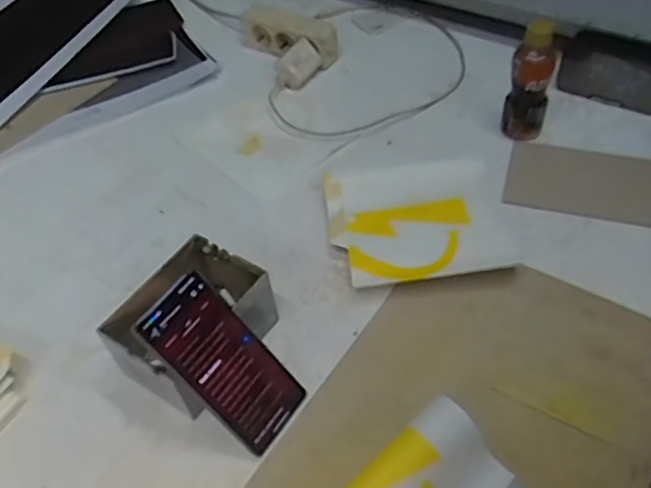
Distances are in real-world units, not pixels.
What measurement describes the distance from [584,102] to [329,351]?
52.7 cm

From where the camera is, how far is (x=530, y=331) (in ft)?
2.035

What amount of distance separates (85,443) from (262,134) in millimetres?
446

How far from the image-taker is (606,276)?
658mm

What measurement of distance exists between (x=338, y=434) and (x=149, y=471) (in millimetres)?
175

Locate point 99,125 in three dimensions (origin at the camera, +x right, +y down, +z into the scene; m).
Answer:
(-0.314, -0.165, 0.866)

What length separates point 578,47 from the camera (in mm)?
888

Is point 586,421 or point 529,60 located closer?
point 586,421

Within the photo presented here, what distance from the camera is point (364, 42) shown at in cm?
101.3

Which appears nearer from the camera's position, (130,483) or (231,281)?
(130,483)

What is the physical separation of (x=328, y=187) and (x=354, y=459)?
0.332 metres

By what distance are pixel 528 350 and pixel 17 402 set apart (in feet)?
1.639

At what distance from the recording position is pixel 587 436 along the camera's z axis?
0.543 meters

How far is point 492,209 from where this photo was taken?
0.720m

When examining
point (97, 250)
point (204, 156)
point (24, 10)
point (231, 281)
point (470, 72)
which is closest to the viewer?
point (231, 281)

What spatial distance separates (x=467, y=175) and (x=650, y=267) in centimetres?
23.1

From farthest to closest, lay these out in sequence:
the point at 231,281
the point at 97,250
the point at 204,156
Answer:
the point at 204,156, the point at 97,250, the point at 231,281

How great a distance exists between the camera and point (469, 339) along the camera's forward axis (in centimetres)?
61.2

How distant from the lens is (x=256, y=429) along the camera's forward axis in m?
0.557

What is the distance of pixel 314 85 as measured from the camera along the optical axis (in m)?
0.925

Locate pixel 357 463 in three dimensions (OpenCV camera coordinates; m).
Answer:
(0.027, 0.192, 0.543)

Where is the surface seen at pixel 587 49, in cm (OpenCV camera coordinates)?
(36.8, -27.4, 87.7)

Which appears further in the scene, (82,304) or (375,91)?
(375,91)
